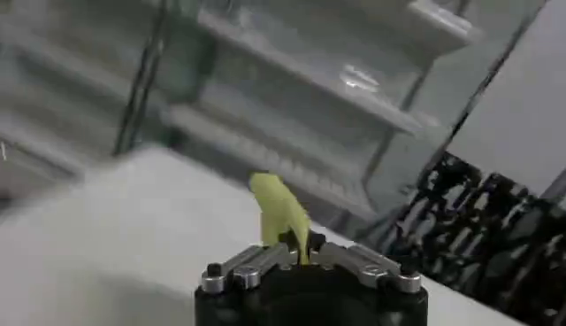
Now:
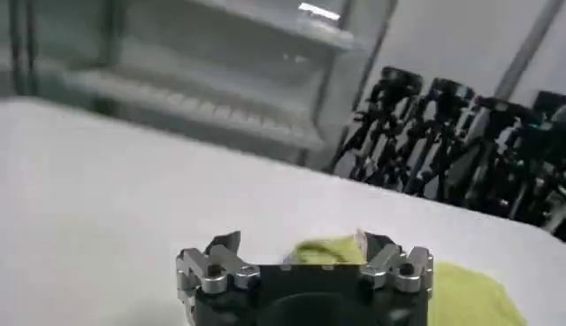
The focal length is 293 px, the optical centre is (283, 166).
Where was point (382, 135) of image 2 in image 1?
[430, 215]
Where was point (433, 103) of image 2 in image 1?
[486, 194]
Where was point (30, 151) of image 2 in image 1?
[174, 204]
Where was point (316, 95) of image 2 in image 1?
[370, 162]
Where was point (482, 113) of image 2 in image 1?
[534, 213]
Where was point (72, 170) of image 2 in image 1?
[205, 229]
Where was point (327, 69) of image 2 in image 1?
[386, 141]
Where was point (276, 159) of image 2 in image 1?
[319, 213]
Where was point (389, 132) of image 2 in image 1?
[438, 214]
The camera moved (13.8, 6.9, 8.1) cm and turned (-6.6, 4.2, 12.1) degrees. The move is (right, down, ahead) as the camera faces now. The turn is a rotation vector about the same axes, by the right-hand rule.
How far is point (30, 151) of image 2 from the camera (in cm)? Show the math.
Match in image 1: (174, 204)
Lens distortion: small
Corrected for the turn = (174, 204) rotated by (6.6, -4.2, -12.1) degrees = (158, 195)
Shift in x = 158 - 30 = 128 px
Pixels from centre = 158 - 283 = -125 px
Depth = (focal length * move right - pixels from centre * move ahead) / shift = (293 * 13.8 - (-125) * 8.1) / 128 = (4043.4 - (-1012.5)) / 128 = 5055.9 / 128 = 39.5 cm
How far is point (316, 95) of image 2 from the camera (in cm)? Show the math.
Match in image 1: (370, 162)
Lens distortion: small
Corrected for the turn = (370, 162) rotated by (6.6, -4.2, -12.1) degrees = (342, 113)
Shift in x = 342 - 316 = 26 px
Pixels from centre = 342 - 283 = 59 px
Depth = (focal length * move right - pixels from centre * move ahead) / shift = (293 * 13.8 - 59 * 8.1) / 26 = (4043.4 - 477.9) / 26 = 3565.5 / 26 = 137.1 cm
